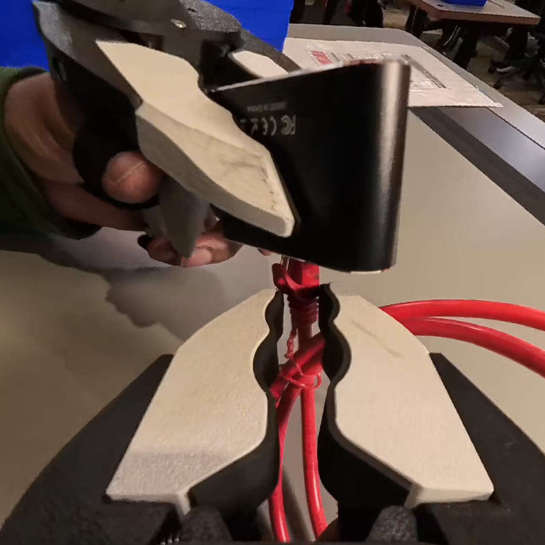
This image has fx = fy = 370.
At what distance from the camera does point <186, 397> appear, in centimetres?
Approx. 8.2 centimetres.
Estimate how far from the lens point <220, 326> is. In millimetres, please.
Approx. 105 millimetres.
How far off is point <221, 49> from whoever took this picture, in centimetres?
Approx. 16.9 centimetres.
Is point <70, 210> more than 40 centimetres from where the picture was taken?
No.
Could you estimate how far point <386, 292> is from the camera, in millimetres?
Approx. 256 millimetres.
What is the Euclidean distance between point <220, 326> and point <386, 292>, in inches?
Approx. 7.0 inches.
